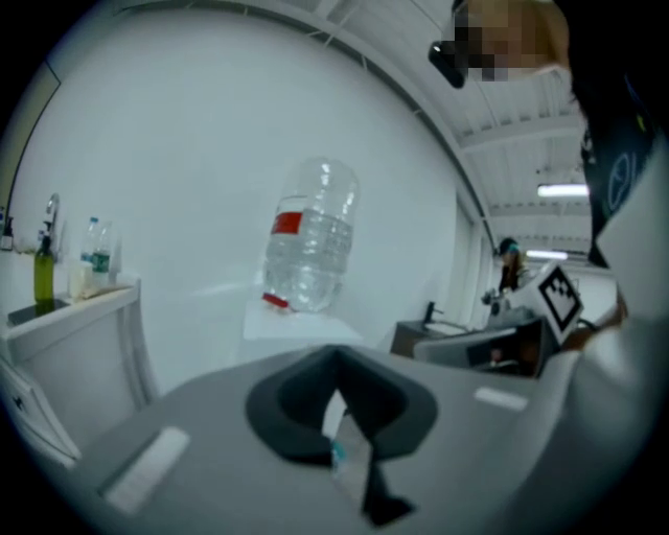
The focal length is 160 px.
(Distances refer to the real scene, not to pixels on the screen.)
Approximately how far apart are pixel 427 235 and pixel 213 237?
1.56m

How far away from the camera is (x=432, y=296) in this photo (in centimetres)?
146.2

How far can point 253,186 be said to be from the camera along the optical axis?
1.826 ft

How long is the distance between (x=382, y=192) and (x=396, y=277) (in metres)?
0.59

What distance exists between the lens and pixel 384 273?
1.00 meters

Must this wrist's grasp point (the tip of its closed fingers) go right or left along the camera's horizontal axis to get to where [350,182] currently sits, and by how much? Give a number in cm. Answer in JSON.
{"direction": "right", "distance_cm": 3.4}

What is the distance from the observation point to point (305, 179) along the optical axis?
38.6 cm

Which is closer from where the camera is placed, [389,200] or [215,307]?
[215,307]

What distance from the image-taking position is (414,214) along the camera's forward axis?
1205 mm

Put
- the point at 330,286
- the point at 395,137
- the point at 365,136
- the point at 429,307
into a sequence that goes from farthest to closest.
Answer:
the point at 429,307
the point at 395,137
the point at 365,136
the point at 330,286

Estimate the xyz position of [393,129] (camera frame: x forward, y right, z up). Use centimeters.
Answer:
(106.5, 49.1, 120.0)

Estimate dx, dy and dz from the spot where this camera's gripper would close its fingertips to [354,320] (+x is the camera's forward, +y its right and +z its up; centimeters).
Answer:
(77.2, 9.6, -25.5)

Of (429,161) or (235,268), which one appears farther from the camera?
(429,161)

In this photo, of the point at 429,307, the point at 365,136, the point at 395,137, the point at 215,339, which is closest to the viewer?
the point at 215,339

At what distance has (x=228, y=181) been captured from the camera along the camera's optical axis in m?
0.50

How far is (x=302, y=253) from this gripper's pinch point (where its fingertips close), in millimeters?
284

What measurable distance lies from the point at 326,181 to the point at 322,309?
1.173ft

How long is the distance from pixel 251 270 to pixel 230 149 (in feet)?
1.68

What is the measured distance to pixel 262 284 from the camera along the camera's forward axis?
23.68 inches

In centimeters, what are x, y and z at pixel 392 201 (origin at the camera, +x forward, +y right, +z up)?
(103.5, 39.3, 46.8)

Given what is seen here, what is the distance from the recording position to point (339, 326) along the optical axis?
1.448 ft

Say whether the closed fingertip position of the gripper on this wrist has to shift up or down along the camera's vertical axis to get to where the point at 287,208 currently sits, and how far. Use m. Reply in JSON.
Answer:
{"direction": "up", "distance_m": 0.207}

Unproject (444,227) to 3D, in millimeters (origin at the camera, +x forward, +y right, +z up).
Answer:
(1613, 1264, 469)

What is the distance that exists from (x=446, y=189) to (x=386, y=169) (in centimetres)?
132.4

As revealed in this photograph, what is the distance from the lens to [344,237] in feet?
1.43

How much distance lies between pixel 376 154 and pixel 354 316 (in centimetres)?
108.6

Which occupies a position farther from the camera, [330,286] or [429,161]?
[429,161]
